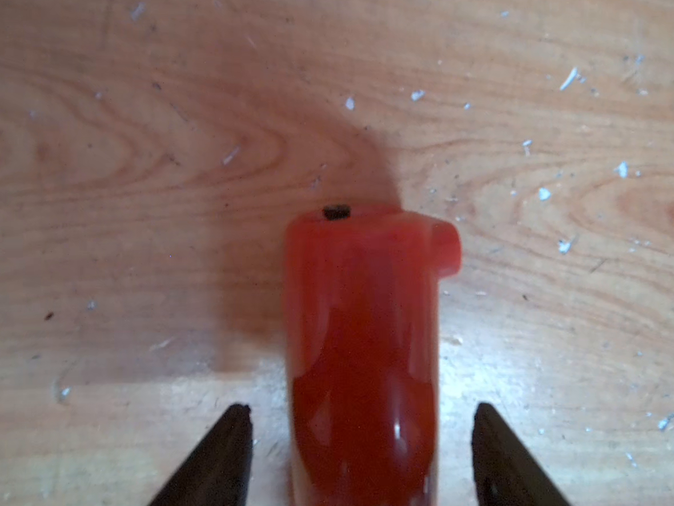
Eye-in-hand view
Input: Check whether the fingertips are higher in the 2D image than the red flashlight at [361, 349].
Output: no
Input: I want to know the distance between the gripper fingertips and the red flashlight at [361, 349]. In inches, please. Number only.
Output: 1.2
